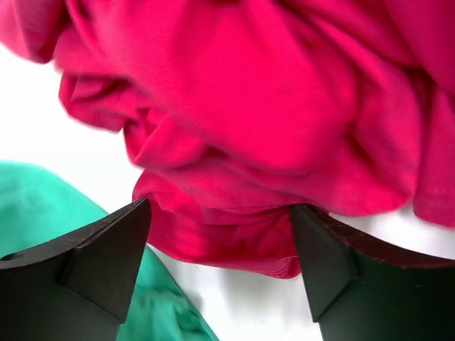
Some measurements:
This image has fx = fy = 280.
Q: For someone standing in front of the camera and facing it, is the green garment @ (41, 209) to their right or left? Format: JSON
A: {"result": "right"}
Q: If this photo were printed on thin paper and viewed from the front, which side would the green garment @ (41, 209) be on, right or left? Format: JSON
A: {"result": "left"}
